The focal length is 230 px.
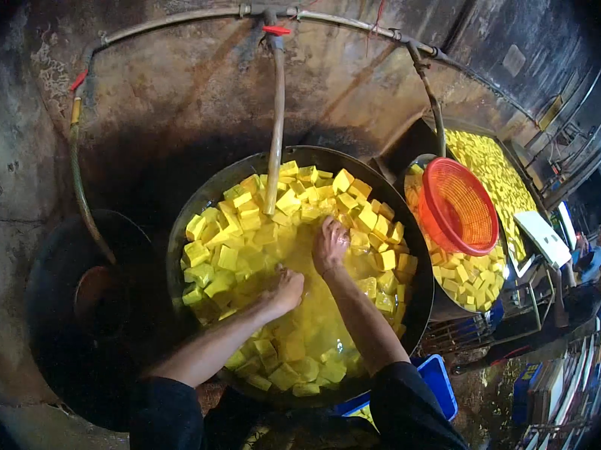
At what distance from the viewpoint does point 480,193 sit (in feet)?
1.883

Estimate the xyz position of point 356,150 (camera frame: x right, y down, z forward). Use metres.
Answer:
(0.337, -0.450, 1.318)

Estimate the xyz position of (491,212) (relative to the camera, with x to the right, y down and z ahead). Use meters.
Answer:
(0.597, -0.040, 0.542)

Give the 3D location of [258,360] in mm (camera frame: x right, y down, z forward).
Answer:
(-83, 274, 406)

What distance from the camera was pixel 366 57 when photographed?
0.744m

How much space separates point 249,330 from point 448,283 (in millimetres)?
536

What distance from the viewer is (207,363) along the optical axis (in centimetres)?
25.4

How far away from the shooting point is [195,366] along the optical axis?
24.0 centimetres

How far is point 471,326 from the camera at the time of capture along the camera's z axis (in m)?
1.138

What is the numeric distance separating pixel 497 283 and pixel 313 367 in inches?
26.38

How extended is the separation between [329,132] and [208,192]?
834 millimetres

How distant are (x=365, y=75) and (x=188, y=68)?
722 millimetres

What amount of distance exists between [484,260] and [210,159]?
1.192 metres

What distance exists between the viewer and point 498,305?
1.165 m

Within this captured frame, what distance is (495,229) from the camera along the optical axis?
52.8 centimetres

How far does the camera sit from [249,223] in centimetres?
53.5

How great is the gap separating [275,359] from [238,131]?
0.892 m

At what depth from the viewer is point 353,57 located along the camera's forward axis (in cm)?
73.9
